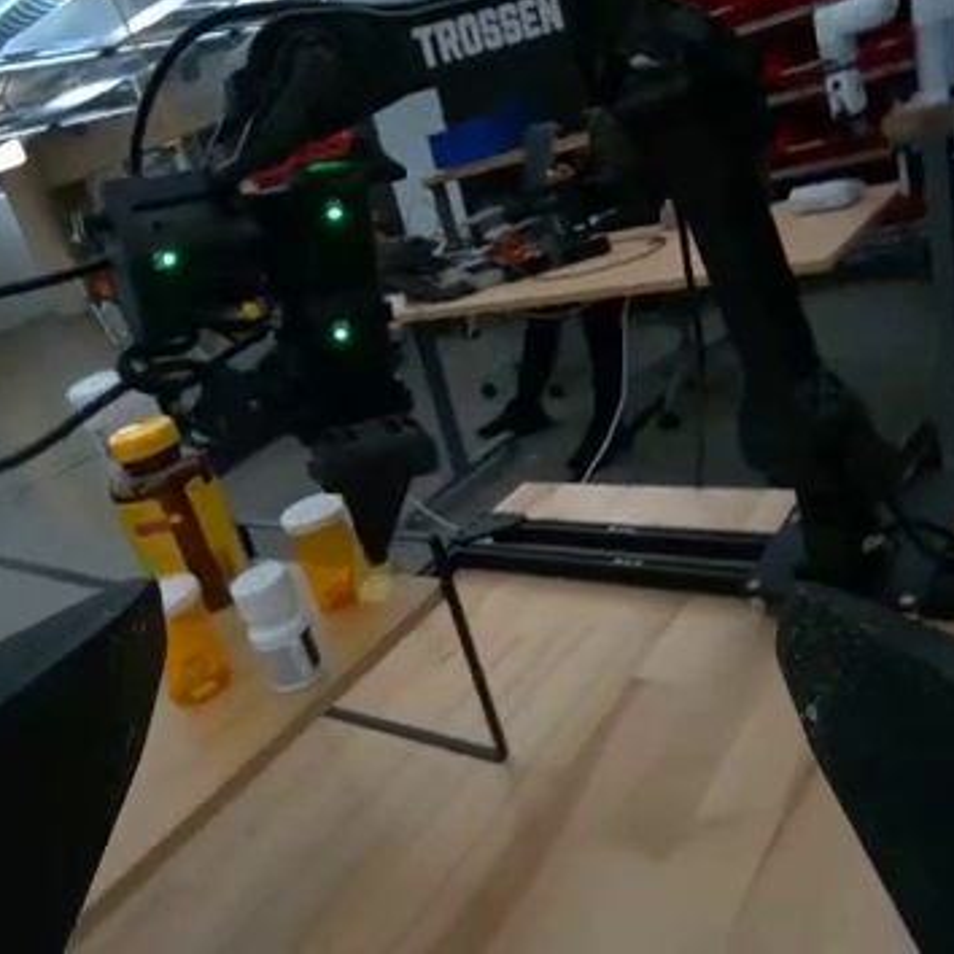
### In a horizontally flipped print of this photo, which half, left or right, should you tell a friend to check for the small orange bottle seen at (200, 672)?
right

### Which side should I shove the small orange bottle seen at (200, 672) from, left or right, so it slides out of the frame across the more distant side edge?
left

